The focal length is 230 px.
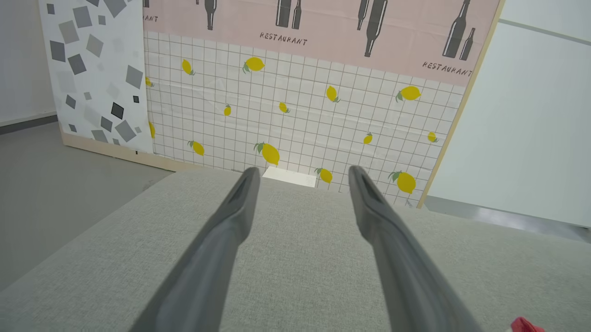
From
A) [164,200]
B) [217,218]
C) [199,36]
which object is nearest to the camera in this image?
[217,218]

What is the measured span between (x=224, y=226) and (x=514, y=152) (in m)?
1.406

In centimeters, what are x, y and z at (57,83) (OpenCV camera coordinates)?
(-116.6, -36.1, 103.8)

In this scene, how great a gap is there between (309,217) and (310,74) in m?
0.635

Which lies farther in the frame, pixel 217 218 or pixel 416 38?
pixel 416 38

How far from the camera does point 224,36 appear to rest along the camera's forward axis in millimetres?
843

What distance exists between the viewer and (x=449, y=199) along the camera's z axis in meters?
1.142

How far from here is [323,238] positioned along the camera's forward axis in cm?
32.6

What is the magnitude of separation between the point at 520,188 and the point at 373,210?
1.473 meters

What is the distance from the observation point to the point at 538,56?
2.815 feet

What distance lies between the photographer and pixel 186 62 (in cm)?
90.2

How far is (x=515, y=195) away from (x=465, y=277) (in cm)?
118.0

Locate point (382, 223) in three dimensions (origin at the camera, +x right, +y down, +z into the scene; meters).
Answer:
(0.030, 0.022, 0.075)

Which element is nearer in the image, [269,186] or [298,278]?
[298,278]

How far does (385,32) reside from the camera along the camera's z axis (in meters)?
0.762

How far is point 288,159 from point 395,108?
1.566 feet

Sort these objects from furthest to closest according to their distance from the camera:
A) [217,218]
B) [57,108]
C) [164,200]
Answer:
[57,108], [164,200], [217,218]

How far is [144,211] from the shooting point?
34.5 centimetres

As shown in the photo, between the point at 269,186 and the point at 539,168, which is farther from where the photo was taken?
the point at 539,168

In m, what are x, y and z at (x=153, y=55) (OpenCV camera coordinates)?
(-0.586, -0.423, 0.913)

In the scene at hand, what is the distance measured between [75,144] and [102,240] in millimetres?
1312

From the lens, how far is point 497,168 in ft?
3.426

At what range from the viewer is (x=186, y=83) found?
0.939 meters
